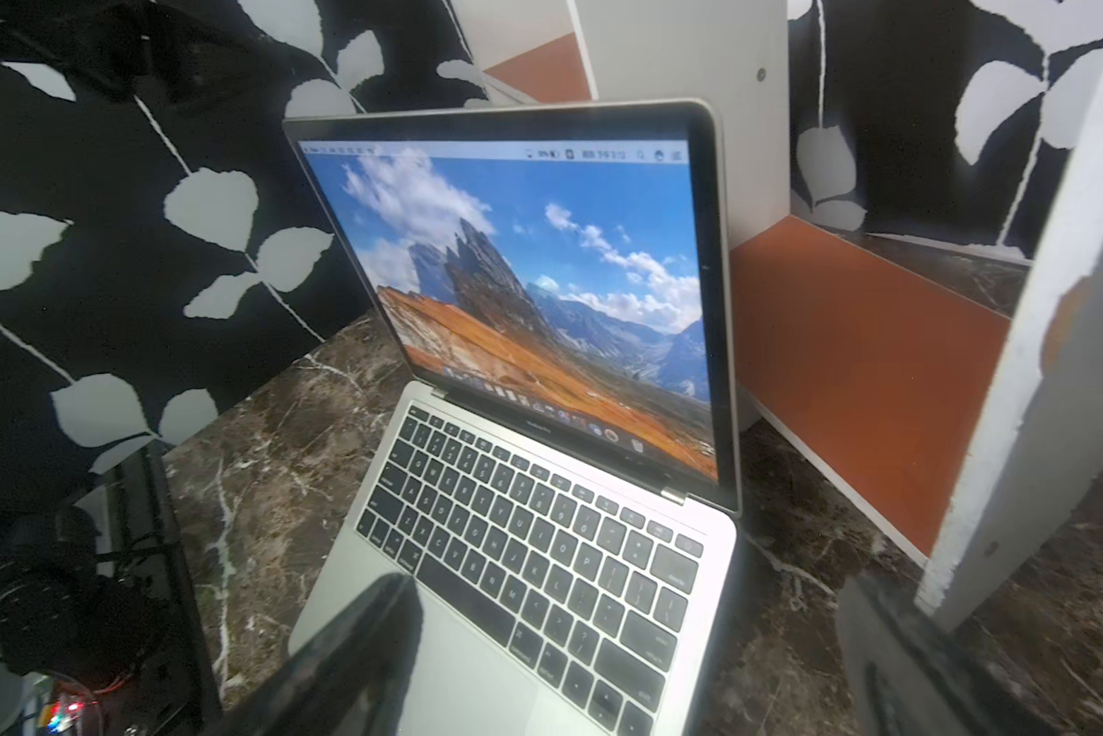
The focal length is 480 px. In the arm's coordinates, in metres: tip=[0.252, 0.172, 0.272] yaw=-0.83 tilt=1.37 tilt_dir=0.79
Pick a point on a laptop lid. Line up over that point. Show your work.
Laptop lid: pixel (528, 228)
Going straight down, the gripper lands: below the picture
Error right in the picture ≈ -0.046 m
Error up in the picture ≈ 0.157 m
Picture right, in the arm's axes = (cos(yaw), sin(yaw)) = (cos(-0.83), sin(-0.83)) = (0.675, -0.738)
Picture up, in the arm's axes = (-sin(yaw), cos(yaw)) = (0.738, 0.675)
Move = error right × picture right + error up × picture up = -0.046 × (0.675, -0.738) + 0.157 × (0.738, 0.675) = (0.085, 0.140) m
New position = tip + move = (0.252, 0.172) + (0.085, 0.140) = (0.337, 0.312) m
Distance to move = √(0.085² + 0.140²) = 0.164 m
Already lined up (within 0.02 m)? 0.164 ≥ 0.02, so no
